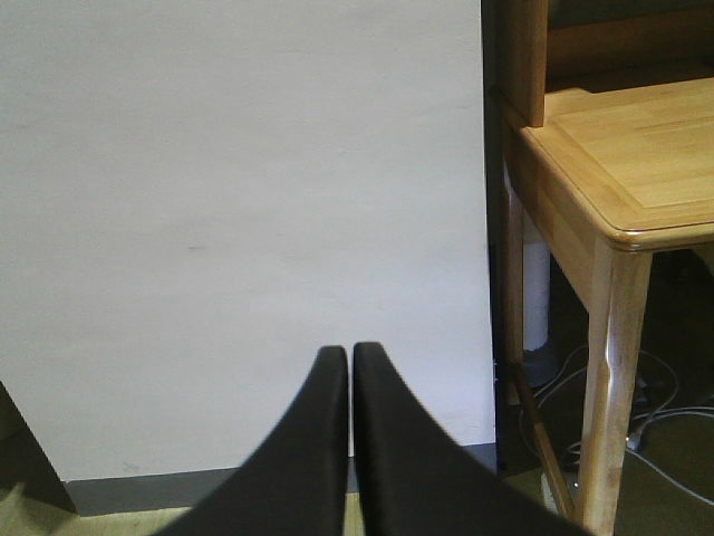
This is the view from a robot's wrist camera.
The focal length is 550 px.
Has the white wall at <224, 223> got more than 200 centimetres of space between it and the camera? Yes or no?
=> No
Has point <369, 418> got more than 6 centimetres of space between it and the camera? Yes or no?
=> Yes
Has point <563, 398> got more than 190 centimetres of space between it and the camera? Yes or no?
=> No
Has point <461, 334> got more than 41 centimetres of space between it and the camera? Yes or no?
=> Yes
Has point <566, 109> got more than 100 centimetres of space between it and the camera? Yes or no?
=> No
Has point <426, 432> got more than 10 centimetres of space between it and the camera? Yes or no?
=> No
